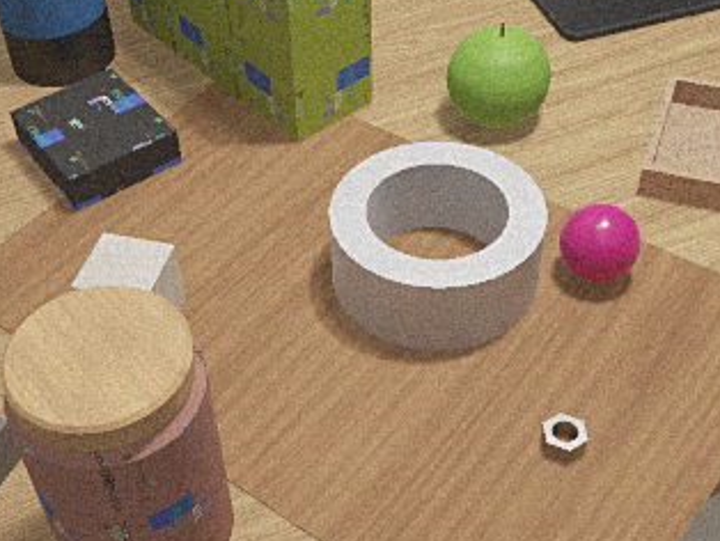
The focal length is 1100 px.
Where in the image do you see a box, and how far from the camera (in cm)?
(97,138), 67.8 cm

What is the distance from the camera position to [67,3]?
0.72 meters

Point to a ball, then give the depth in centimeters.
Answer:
(599, 241), 59.1 centimeters

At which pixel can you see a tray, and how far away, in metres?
(718, 147), 0.696 metres

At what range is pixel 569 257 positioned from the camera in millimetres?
603

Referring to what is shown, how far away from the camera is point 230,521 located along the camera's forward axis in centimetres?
50.1

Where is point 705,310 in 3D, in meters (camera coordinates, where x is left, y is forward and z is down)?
(-0.183, 0.605, 0.022)

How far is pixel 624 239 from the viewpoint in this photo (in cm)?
59.2

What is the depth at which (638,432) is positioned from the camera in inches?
21.63

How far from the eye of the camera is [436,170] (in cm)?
62.4

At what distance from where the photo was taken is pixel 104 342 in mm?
424

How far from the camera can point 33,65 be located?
754 millimetres
